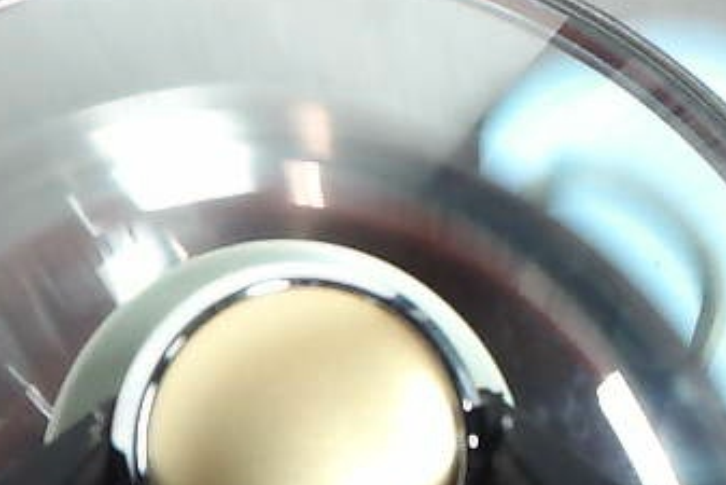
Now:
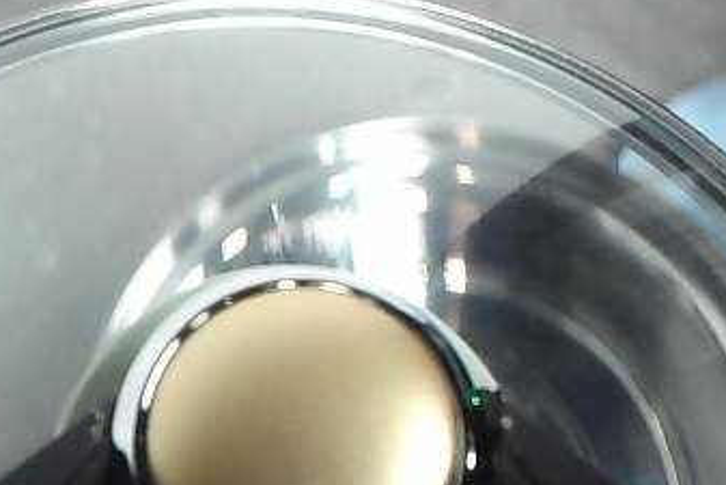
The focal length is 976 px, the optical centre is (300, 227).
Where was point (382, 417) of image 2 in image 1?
moved
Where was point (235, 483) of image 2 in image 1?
moved
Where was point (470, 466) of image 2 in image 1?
moved
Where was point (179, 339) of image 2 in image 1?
moved
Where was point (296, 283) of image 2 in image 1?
moved
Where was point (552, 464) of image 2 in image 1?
on the gripper
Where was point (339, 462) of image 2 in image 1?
moved
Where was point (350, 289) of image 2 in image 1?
moved
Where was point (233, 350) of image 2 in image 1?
moved
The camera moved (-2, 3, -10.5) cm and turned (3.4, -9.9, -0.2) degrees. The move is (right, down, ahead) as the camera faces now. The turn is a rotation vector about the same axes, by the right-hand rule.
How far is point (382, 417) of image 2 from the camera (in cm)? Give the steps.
Same point in image 1: it moved, so can't triangulate
Depth: about 10.8 cm
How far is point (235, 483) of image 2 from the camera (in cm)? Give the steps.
Same point in image 1: it moved, so can't triangulate
Depth: about 10.5 cm
